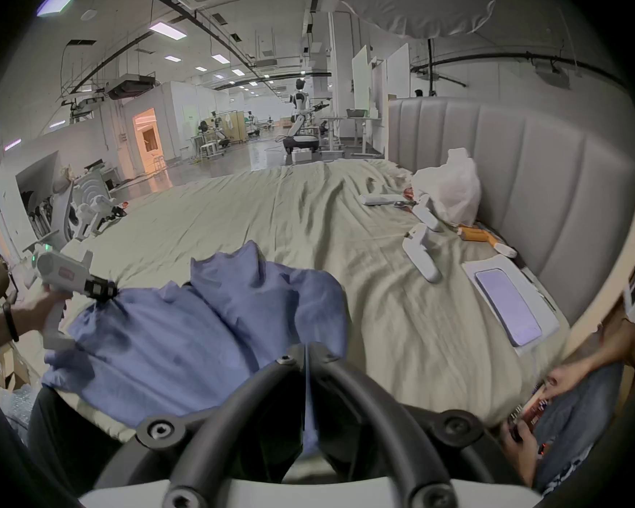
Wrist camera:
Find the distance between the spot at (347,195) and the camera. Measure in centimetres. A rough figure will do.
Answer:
The camera is 63 cm from the spot at (347,195).
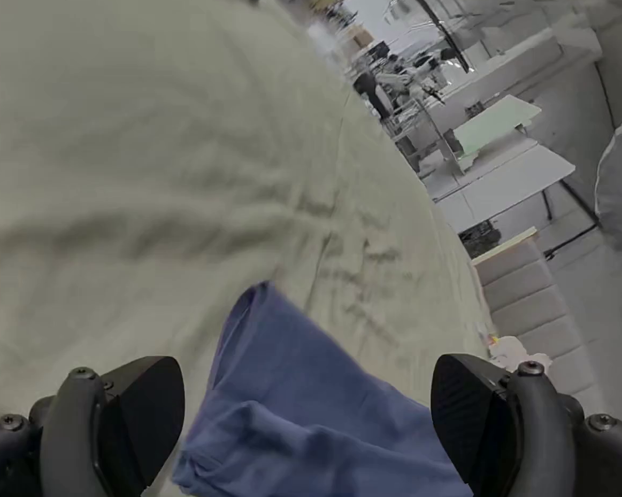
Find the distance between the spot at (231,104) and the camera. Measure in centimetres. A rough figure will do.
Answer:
The camera is 27 cm from the spot at (231,104).
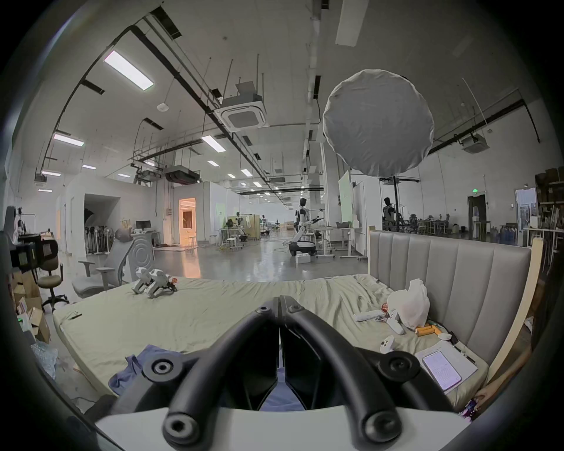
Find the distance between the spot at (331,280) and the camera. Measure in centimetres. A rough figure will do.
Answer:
The camera is 116 cm from the spot at (331,280).
